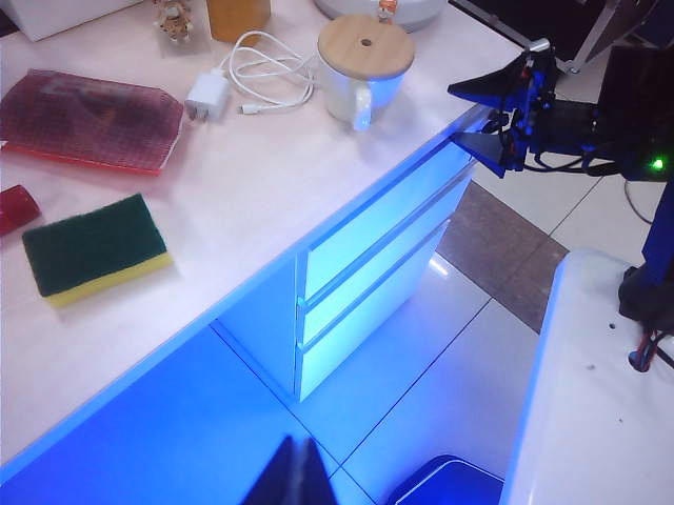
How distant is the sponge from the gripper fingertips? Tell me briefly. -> 14.8 in.
